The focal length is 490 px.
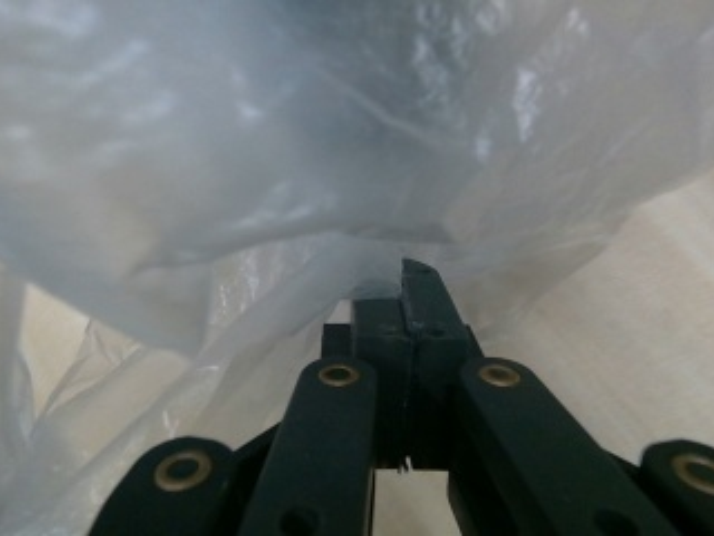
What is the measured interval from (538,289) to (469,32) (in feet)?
0.26

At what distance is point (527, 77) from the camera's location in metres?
0.14

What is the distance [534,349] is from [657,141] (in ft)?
0.20

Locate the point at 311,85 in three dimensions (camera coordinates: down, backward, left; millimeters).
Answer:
(-54, -145, 14)

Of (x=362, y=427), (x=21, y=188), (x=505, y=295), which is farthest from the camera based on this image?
(x=21, y=188)

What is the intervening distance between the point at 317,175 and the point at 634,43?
0.09 m

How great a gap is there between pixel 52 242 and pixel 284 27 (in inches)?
3.87

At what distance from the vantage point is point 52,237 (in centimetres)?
14.8

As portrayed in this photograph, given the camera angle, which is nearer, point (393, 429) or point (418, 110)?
point (393, 429)

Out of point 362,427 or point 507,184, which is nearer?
point 362,427

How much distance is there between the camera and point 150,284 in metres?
0.14

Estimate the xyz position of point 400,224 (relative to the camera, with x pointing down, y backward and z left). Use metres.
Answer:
(-0.012, -0.134, -0.012)

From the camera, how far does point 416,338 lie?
0.257 feet

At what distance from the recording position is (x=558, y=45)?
14.0 centimetres

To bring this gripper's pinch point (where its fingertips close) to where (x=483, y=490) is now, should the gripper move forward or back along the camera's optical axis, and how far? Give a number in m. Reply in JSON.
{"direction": "back", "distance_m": 0.048}

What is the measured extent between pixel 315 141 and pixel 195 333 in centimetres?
6.5

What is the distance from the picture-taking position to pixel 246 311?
0.14 meters

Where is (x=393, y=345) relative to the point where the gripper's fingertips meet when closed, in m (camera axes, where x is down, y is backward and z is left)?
(0.006, 0.033, 0.001)

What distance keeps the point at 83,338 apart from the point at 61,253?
28mm

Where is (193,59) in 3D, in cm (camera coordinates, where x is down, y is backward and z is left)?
(-6.6, -15.3, 5.2)

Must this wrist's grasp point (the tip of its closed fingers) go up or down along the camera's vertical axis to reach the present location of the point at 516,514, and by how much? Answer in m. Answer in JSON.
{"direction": "down", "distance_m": 0.020}

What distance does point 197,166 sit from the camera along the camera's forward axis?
14.4 cm

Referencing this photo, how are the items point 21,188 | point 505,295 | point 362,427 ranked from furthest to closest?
point 21,188 → point 505,295 → point 362,427

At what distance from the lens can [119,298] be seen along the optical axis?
5.64 inches

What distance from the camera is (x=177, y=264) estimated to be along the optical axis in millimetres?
143

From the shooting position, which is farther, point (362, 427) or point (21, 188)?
point (21, 188)

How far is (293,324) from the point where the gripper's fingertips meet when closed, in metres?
0.03
